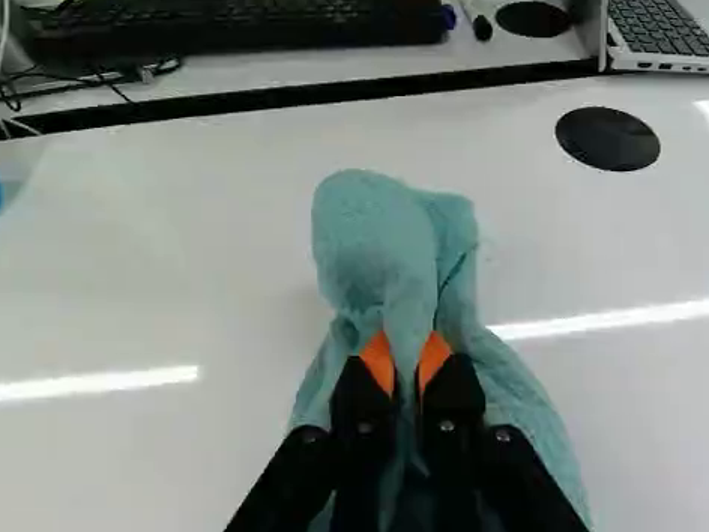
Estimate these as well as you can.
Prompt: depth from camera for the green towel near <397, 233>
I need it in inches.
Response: 6.2 in

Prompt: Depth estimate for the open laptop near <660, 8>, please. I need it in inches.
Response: 15.3 in

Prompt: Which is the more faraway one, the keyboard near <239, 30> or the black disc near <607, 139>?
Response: the keyboard

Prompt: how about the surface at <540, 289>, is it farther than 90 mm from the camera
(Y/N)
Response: Y

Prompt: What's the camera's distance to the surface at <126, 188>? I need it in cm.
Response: 32.3 cm

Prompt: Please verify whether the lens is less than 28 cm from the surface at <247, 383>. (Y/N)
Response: Y

